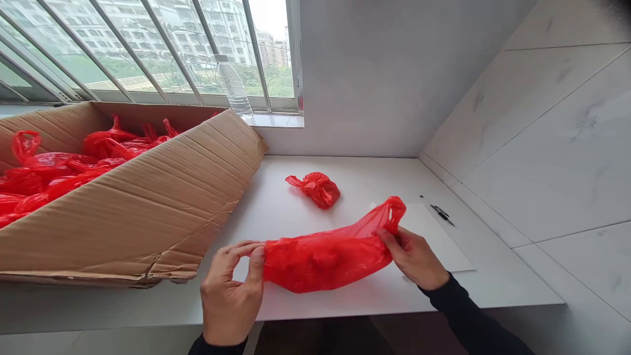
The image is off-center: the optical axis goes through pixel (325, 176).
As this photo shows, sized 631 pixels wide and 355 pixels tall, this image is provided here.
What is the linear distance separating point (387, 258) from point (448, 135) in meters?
0.598

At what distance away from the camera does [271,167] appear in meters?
0.587

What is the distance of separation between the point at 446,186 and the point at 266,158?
69.1 centimetres

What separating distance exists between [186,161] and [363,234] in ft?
1.240

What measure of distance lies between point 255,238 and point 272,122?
2.019 ft

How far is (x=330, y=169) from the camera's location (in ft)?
1.973

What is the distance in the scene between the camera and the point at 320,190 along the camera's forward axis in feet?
1.367

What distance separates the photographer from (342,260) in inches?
11.94

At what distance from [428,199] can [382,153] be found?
30.5cm

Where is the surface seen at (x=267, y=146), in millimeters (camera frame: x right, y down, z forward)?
(-220, -152, 590)

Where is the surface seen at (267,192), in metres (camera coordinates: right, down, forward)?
(-0.197, 0.068, 0.524)

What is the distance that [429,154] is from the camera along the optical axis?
0.672 meters

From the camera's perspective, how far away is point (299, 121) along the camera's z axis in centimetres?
61.4

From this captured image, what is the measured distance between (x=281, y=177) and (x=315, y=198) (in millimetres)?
207

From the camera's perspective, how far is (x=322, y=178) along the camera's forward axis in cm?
48.1

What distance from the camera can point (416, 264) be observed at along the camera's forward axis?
0.719 feet

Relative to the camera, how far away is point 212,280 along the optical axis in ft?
0.608

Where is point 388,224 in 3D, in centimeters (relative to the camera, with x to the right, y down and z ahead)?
(11.2, 11.1, 27.3)
